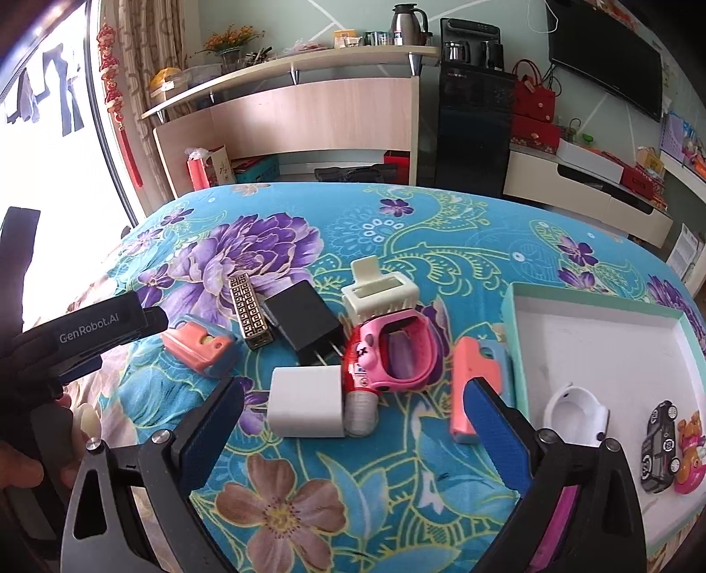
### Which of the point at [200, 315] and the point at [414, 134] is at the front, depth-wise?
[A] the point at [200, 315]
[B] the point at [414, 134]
[A] the point at [200, 315]

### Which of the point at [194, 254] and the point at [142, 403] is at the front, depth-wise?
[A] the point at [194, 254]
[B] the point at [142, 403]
[B] the point at [142, 403]

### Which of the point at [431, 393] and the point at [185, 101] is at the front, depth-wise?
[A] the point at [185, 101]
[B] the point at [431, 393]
[B] the point at [431, 393]

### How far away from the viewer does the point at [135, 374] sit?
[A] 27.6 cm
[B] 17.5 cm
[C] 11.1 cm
[B] 17.5 cm

